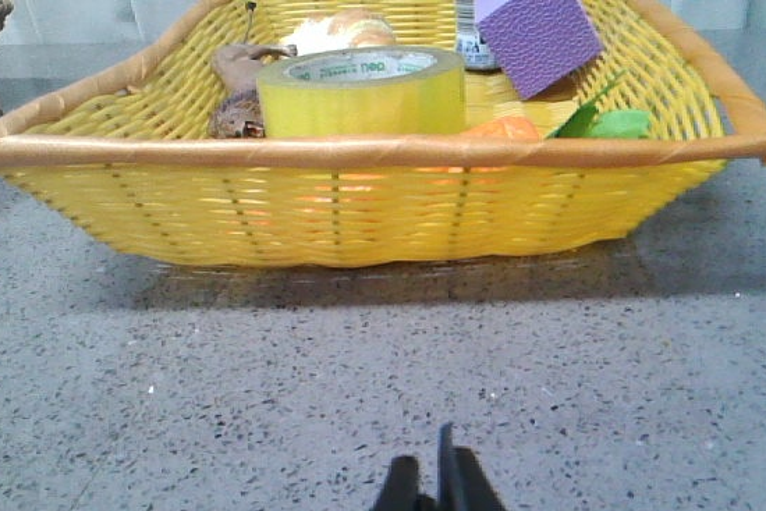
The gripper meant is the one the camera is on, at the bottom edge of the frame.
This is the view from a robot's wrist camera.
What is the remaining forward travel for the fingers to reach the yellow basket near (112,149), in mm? Roughly 148 mm ahead of the tips.
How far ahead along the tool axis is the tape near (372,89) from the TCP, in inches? 9.1 in.
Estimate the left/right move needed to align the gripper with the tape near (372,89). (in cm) I'd say 2.7 cm left.
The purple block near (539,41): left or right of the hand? Right!
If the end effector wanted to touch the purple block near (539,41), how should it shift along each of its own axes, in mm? You'd move 68 mm right, 82 mm up and 367 mm forward.
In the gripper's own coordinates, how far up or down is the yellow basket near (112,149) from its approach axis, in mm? Shift 41 mm up.
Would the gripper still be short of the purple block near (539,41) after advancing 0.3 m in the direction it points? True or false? True
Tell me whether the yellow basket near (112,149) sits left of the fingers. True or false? True
